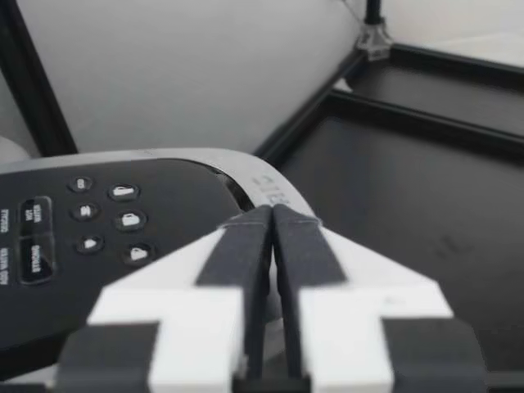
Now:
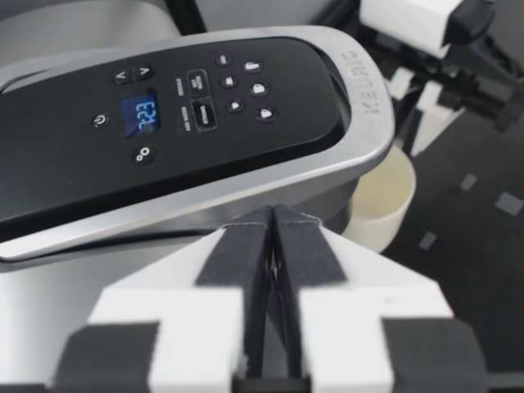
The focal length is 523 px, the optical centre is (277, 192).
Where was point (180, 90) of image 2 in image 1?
[5, 225]
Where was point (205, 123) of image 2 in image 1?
[36, 271]
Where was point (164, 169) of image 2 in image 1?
out of view
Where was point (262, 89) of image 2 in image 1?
[136, 221]
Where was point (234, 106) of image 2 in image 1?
[89, 244]
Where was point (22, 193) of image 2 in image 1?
out of view
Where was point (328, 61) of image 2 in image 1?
[234, 188]
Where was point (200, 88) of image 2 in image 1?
[37, 220]
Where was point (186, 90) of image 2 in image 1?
[14, 224]
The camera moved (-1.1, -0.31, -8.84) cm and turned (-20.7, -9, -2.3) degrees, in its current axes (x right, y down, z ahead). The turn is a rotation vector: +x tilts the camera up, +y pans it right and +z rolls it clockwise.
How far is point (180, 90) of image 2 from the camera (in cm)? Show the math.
Match in image 1: (5, 225)
Lens distortion: small
Without the rotation = (5, 225) rotated by (20.7, 9, 2.3) degrees = (96, 26)
Disparity in x = 96 - 180 = -84 px
Pixels from centre = 96 - 277 = -181 px
Depth = (focal length * move right - pixels from centre * move ahead) / disparity = (523 * (-1.1) - (-181) * (-8.84)) / (-84) = (-575.3 - 1600.04) / (-84) = -2175.34 / (-84) = 25.9 cm
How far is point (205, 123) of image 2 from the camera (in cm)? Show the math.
Match in image 1: (36, 271)
Lens distortion: small
Without the rotation = (36, 271) rotated by (20.7, 9, 2.3) degrees = (129, 73)
Disparity in x = 129 - 205 = -76 px
Pixels from centre = 129 - 277 = -148 px
Depth = (focal length * move right - pixels from centre * move ahead) / disparity = (523 * (-1.1) - (-148) * (-8.84)) / (-76) = (-575.3 - 1308.32) / (-76) = -1883.62 / (-76) = 24.8 cm
